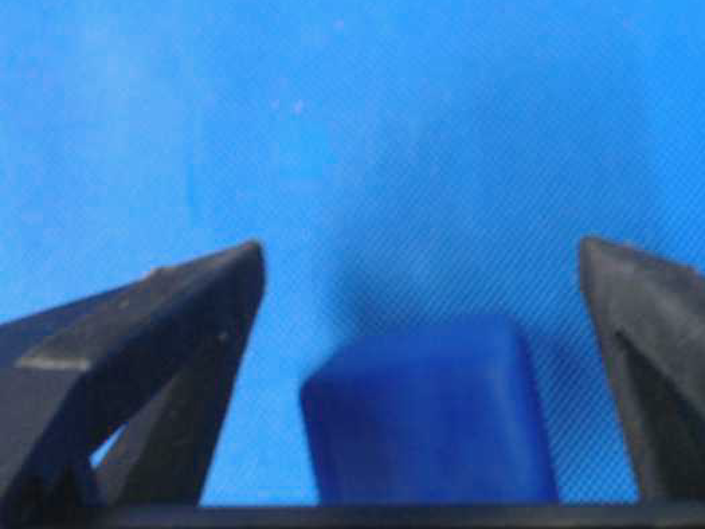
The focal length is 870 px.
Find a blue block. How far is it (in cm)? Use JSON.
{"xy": [422, 415], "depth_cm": 13.3}
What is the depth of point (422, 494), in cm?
13.0
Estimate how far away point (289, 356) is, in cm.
18.9
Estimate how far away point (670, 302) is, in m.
0.113
